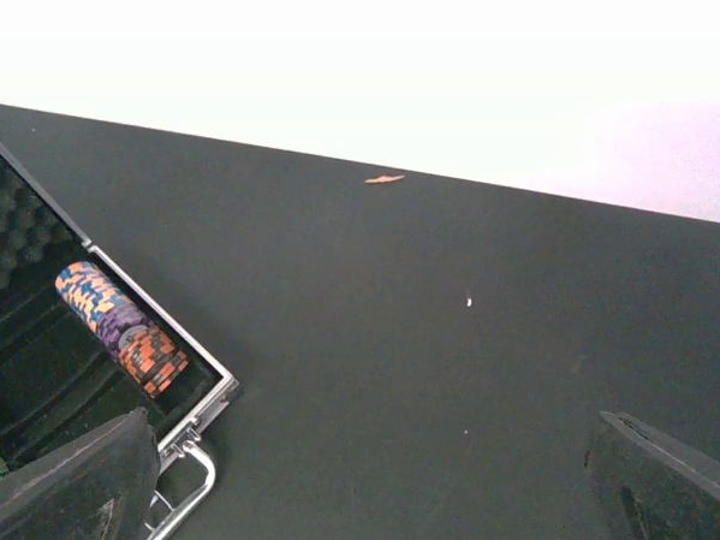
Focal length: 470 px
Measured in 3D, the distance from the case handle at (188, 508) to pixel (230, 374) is 3.8 in.
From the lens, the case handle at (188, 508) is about 12.9 in away.
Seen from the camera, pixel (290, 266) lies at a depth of 17.5 in.
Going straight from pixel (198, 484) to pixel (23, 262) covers 9.7 in.
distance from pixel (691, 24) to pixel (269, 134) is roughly 14.9 in
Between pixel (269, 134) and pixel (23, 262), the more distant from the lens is pixel (269, 134).
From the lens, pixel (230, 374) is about 14.0 in away.
